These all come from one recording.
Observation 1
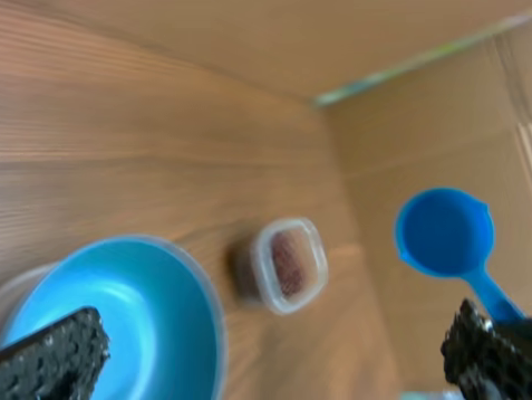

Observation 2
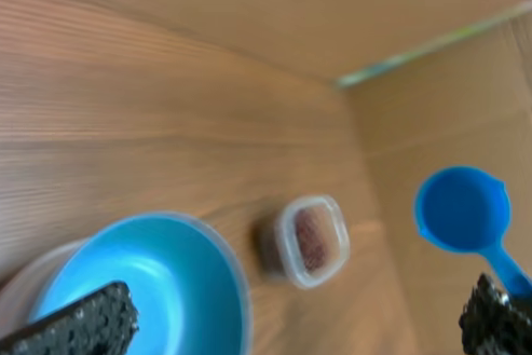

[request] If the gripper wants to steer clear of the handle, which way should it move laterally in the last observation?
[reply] left
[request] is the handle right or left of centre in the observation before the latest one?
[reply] right
